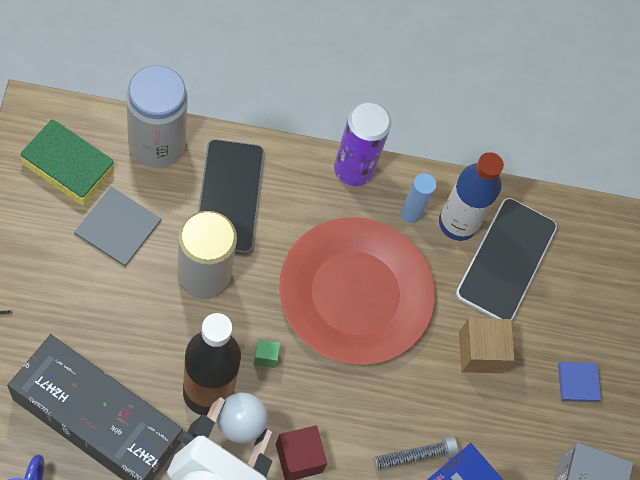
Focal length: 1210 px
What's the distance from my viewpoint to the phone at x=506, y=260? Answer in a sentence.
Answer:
The picture puts the phone at x=506, y=260 at a depth of 1.54 metres.
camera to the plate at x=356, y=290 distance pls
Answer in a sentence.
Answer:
The distance between the lens and the plate at x=356, y=290 is 1.50 metres.
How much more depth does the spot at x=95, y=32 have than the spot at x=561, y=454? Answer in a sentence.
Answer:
The additional distance from the camera to the spot at x=95, y=32, beyond the spot at x=561, y=454, is 1.23 metres.
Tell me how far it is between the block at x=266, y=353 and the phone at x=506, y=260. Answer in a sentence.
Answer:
A string stretched from the block at x=266, y=353 to the phone at x=506, y=260 would measure 0.34 metres.
